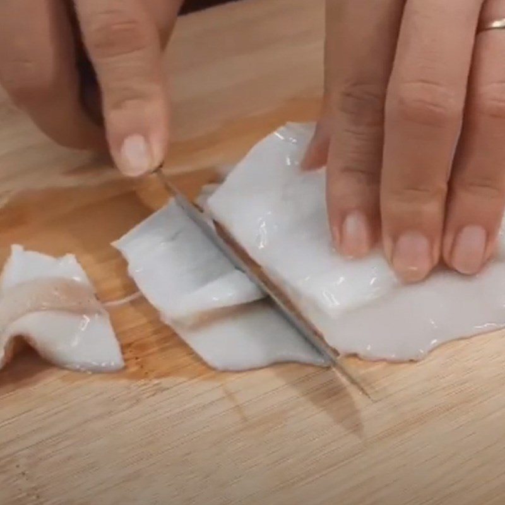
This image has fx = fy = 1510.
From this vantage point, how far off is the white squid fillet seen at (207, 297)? Its depth is about 38.9 centimetres.
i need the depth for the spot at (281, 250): Its depth is about 39.2 centimetres.
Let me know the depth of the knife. It's 39.0 centimetres away.
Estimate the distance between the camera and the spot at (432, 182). Approximately 37.4 centimetres.
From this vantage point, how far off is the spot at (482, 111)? Close to 37.0 centimetres.
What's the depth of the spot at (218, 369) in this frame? 38.0 centimetres, roughly.
